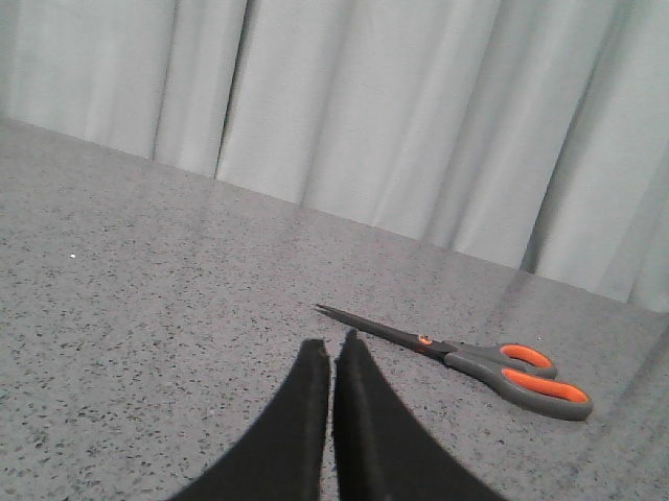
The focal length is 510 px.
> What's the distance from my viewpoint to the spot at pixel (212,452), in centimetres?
22.3 cm
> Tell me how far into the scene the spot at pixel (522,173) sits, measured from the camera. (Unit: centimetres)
60.9 cm
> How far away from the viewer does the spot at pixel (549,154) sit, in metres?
0.611 m
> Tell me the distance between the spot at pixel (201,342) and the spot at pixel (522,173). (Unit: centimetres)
45.2 cm
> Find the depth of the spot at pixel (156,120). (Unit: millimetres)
583 mm
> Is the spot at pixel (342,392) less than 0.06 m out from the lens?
No
